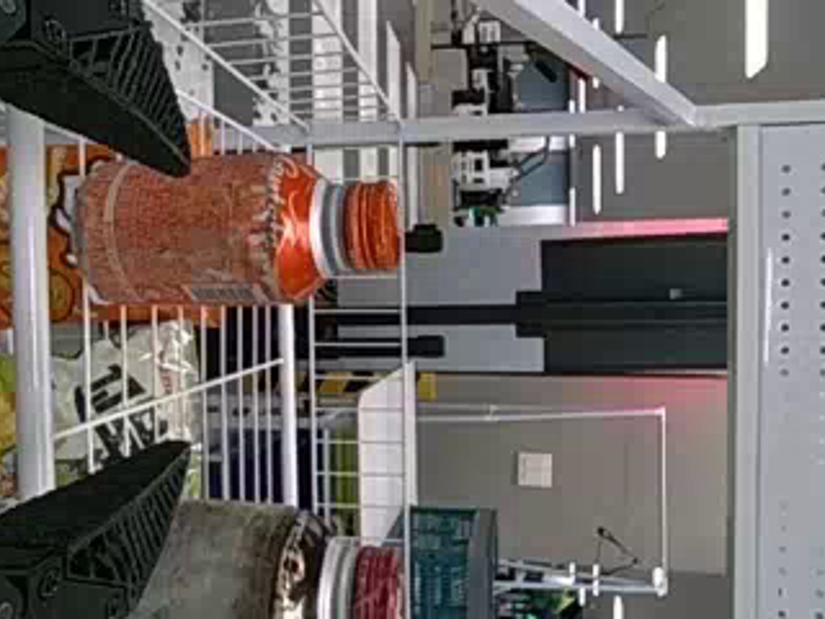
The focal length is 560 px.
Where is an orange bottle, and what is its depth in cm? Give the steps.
Position in the image: (238, 235)
Edge pixels: (76, 228), (398, 228)
Apparent span = 398 − 76 = 322 px
Actual span ≈ 13.1 cm
Distance from the camera = focal length × actual span ÷ apparent span = 560 × 13.1 ÷ 322 = 22.8 cm
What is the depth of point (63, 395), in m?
0.42
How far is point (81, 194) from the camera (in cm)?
22.8
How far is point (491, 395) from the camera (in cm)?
210.3
